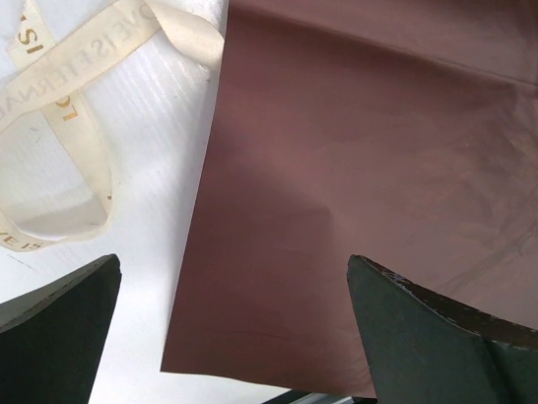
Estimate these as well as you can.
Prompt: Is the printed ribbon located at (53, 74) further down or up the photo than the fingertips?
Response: up

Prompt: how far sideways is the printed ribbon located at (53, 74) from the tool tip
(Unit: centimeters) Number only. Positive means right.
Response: -9.8

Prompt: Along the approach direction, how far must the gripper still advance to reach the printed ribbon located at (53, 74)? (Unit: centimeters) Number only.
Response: 11.1

